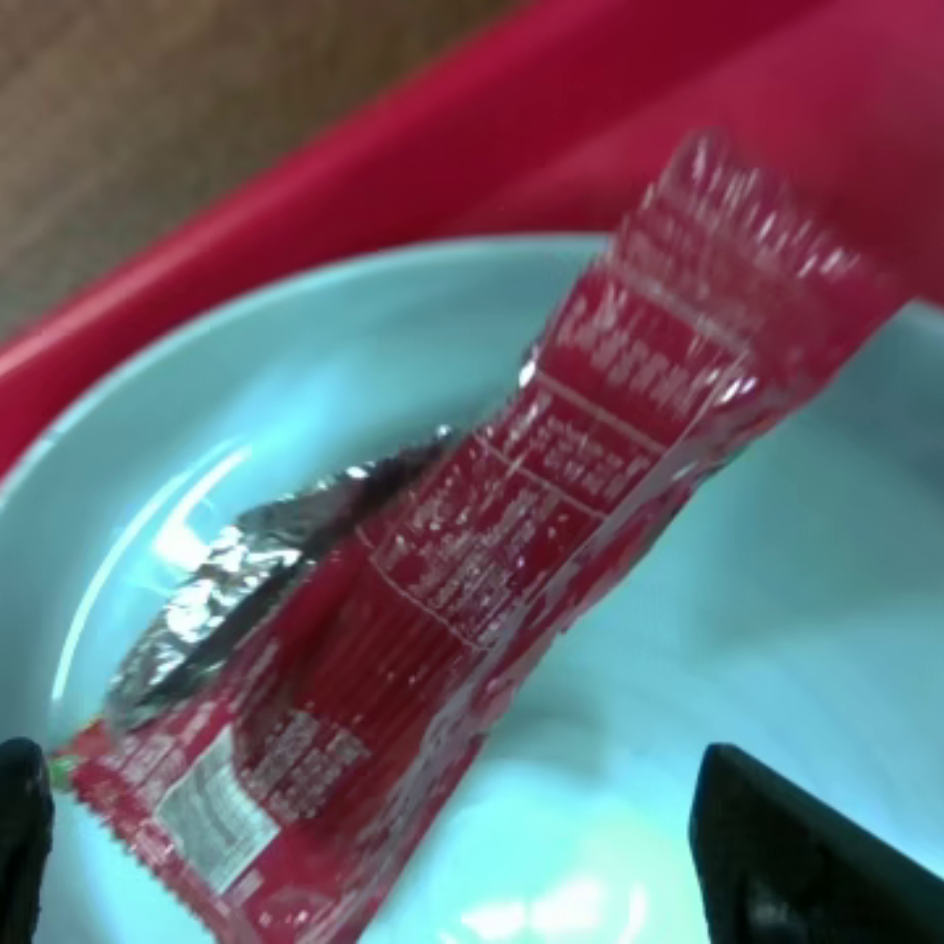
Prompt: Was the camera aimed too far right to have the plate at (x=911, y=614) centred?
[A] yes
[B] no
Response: [B] no

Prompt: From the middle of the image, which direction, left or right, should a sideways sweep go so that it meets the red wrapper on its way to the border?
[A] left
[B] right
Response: [A] left

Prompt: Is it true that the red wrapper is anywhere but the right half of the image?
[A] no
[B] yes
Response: [B] yes

